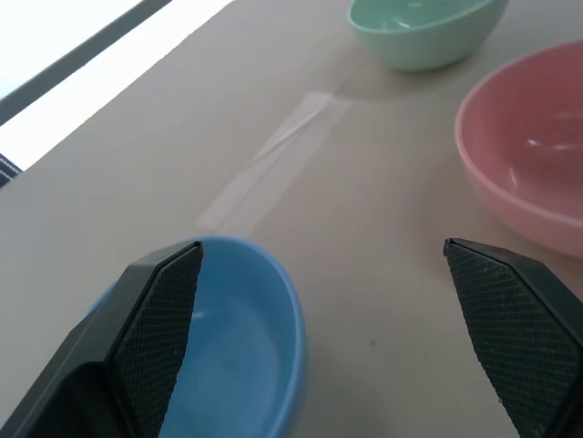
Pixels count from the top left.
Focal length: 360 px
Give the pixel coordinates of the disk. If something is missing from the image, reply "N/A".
N/A
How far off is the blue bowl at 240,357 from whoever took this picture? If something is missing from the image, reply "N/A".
208 mm
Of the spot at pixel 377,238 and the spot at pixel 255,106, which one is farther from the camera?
the spot at pixel 255,106
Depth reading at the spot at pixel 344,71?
375 mm
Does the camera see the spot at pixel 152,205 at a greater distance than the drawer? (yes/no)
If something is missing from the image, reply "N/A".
N/A
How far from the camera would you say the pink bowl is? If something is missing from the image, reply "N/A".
224 mm
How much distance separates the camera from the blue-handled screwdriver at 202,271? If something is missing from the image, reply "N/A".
N/A
